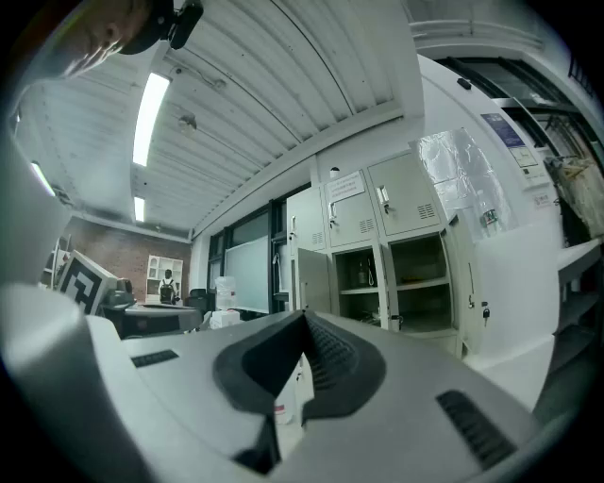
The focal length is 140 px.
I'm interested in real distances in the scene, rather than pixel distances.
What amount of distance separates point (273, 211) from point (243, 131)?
1277 mm

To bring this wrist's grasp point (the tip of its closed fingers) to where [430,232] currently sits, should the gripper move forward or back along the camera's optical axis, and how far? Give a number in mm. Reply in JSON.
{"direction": "forward", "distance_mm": 400}

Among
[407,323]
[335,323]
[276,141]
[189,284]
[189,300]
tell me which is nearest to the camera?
[335,323]

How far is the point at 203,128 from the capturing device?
121.3 cm

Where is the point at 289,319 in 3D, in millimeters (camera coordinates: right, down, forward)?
(-11, 55, 94)

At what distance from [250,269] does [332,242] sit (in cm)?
213.2

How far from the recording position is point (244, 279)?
8.373ft

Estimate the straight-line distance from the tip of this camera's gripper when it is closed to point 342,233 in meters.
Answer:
0.69

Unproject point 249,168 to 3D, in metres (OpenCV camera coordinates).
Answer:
(-0.871, -1.163, 2.013)

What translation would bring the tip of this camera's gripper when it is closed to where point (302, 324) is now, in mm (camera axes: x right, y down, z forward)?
(5, 10, -7)

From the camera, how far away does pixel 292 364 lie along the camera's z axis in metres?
0.08

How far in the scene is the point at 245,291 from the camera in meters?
2.47

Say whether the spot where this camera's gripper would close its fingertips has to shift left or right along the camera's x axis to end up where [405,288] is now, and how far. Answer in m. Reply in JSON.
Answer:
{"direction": "right", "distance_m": 0.463}

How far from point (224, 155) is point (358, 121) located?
5.867ft

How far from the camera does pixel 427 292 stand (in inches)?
29.40

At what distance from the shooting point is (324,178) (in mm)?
1495

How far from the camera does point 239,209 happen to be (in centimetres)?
270.0

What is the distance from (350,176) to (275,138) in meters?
1.38

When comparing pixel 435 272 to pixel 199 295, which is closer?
pixel 435 272

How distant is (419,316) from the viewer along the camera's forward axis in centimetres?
66.4

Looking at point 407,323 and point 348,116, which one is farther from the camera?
point 348,116

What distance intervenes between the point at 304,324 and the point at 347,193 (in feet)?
2.64

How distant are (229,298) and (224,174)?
1944mm

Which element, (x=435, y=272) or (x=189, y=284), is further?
(x=189, y=284)

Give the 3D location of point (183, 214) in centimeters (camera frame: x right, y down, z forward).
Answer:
(-311.9, -71.2, 298.1)

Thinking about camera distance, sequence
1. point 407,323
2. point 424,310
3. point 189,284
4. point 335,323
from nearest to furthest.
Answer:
point 335,323 → point 407,323 → point 424,310 → point 189,284

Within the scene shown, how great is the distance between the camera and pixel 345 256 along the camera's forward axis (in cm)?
103.9
